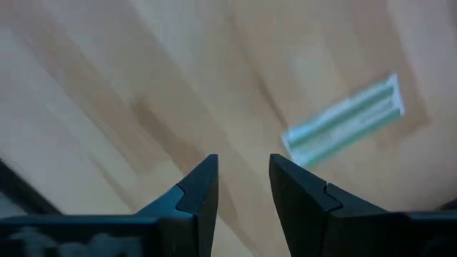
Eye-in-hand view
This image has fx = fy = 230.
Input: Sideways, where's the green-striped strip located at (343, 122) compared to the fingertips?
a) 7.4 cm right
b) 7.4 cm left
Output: a) 7.4 cm right
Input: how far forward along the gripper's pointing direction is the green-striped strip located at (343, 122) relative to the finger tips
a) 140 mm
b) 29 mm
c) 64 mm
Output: c) 64 mm
